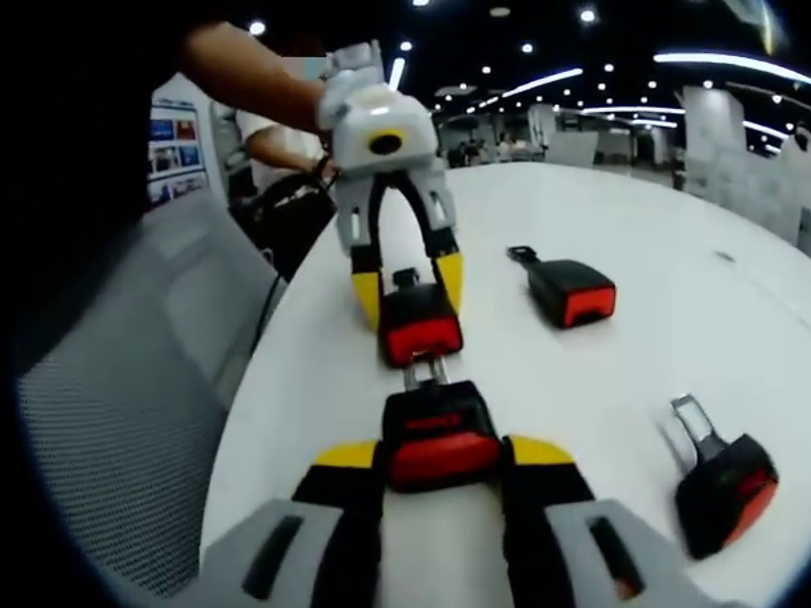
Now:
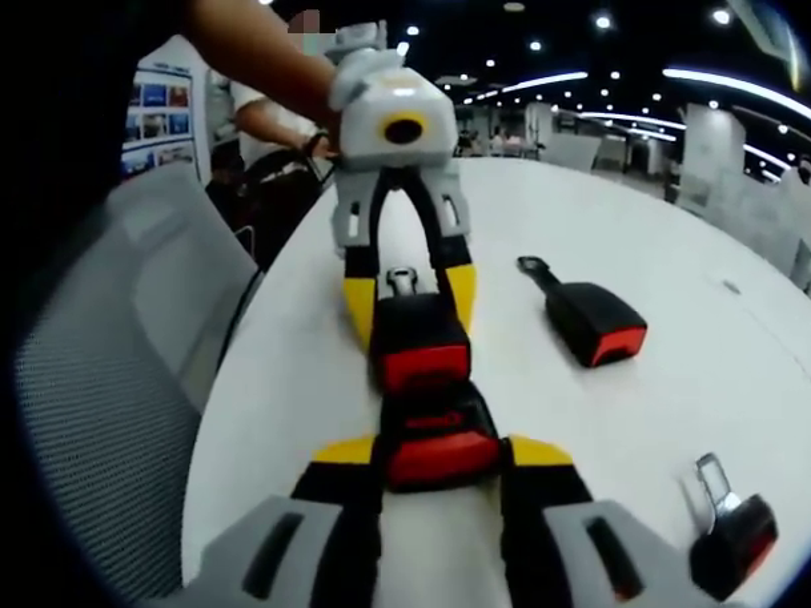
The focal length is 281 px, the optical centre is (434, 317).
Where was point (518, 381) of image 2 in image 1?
[499, 343]
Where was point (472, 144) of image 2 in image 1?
[479, 152]
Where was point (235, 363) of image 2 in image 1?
[264, 353]
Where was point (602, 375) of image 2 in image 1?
[577, 335]
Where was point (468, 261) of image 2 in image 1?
[455, 250]
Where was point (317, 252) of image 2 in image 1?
[335, 265]
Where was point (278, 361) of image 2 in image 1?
[302, 346]
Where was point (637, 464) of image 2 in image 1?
[611, 408]
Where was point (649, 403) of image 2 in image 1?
[625, 356]
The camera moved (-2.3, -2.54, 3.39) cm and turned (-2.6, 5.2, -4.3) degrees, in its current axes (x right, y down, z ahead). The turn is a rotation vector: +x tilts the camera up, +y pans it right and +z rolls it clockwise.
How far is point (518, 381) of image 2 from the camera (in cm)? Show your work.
Same point in image 1: (499, 343)
Lens distortion: small
With the camera's turn undone = (499, 343) rotated by (2.6, -5.2, 4.3) degrees = (471, 334)
Shift in x = 471 - 518 = -47 px
Pixels from centre = 471 - 434 = 37 px
Depth = (focal length * move right - pixels from centre * move ahead) / shift = (281 * (-2.3) - 37 * 3.39) / (-47) = (-646.3 - 125.43) / (-47) = -771.73 / (-47) = 16.4 cm
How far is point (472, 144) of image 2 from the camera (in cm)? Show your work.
Same point in image 1: (479, 152)
Lens distortion: too large to triangulate
Estimated depth: about 524.0 cm
